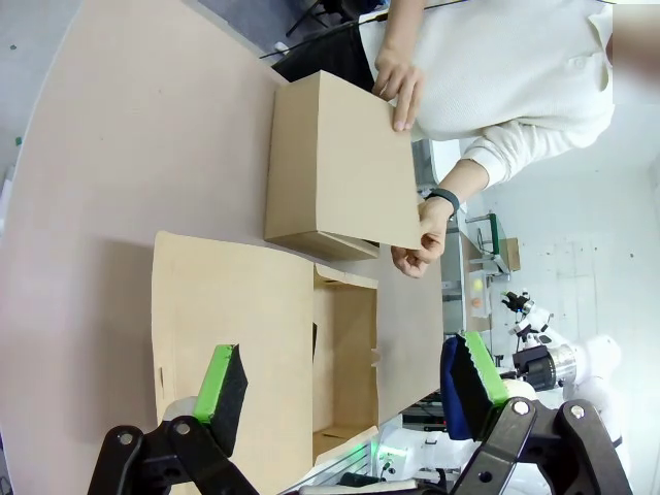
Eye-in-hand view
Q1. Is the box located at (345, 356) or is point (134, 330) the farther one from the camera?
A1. the box located at (345, 356)

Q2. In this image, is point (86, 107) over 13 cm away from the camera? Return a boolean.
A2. true

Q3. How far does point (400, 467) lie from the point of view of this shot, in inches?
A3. 37.5 in

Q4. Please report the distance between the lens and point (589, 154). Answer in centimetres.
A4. 268.7 cm

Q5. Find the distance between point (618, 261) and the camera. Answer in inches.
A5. 104.5 in

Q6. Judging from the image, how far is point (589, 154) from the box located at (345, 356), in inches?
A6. 128.7 in

